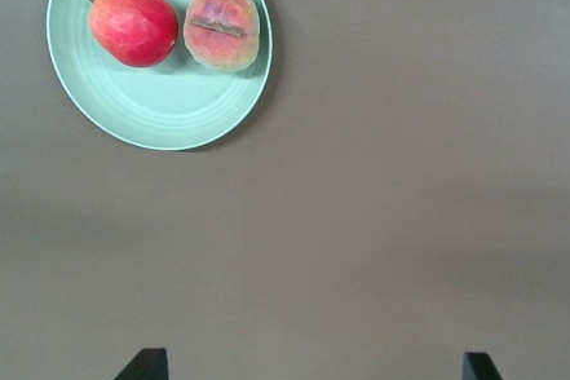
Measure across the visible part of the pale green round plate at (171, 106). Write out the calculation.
True size ≈ 22.6 cm
Edges: (47, 34), (270, 34)
Size in the image = 270 - 47 = 223 px
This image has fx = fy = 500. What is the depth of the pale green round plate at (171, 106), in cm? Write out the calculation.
Depth = focal length · true size / size in the image = 500 · 22.6 / 223 = 50.7 cm
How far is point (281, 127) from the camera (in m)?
0.551
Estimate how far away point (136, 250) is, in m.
0.583
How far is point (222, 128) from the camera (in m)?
0.531
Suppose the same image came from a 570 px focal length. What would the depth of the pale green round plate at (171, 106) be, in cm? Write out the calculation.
Depth = focal length · true size / size in the image = 570 · 22.6 / 223 = 57.8 cm
